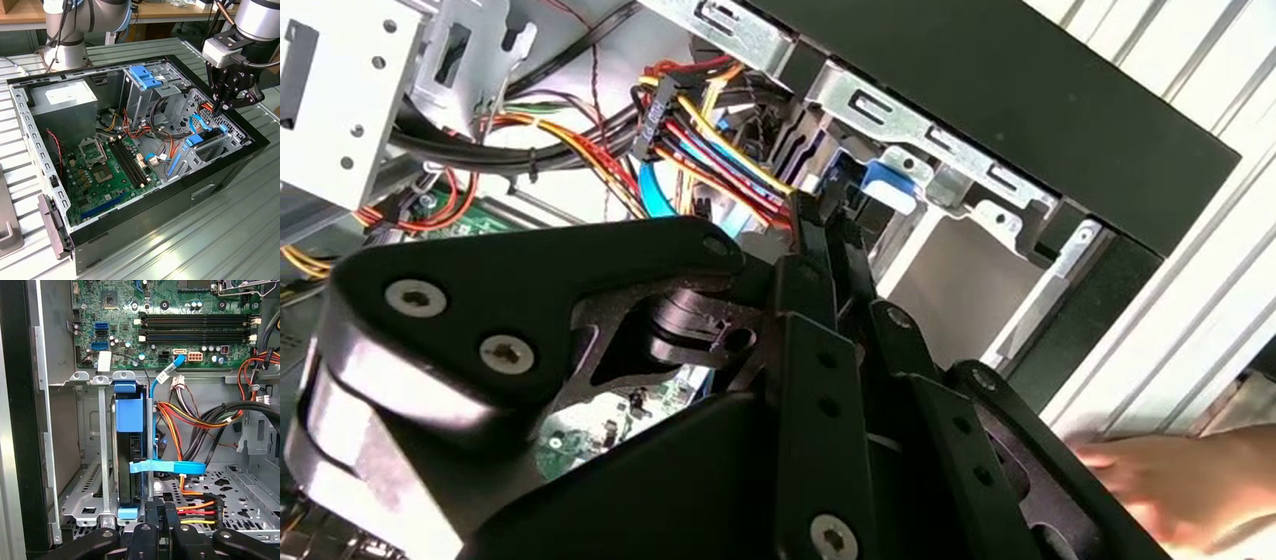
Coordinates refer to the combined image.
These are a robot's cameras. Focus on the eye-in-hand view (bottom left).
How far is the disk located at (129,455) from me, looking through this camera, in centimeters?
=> 19.3 centimeters
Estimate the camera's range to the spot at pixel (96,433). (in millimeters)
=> 345 millimeters
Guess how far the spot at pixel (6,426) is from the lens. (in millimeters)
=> 350 millimeters
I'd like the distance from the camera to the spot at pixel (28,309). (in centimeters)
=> 16.0 centimeters
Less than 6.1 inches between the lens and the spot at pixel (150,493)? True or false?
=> false
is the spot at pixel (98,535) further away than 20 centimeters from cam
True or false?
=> false
